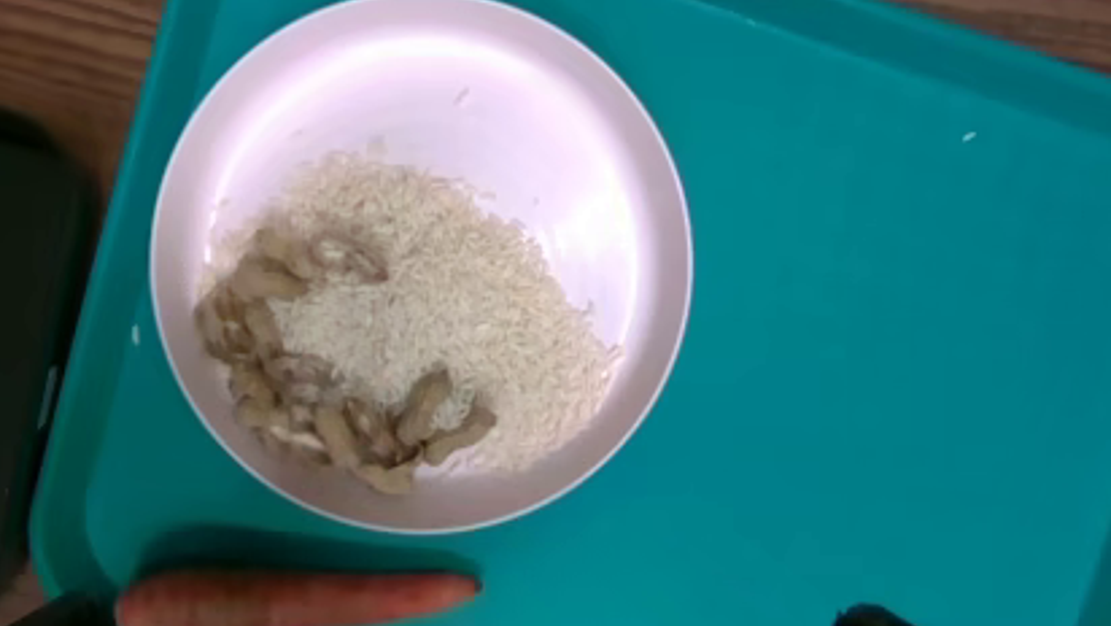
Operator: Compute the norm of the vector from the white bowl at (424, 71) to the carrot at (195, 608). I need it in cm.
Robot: 20.2 cm
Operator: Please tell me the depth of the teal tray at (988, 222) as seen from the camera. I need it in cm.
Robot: 32.9 cm
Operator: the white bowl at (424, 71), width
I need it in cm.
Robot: 18.6 cm
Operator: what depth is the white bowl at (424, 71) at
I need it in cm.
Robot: 30.8 cm
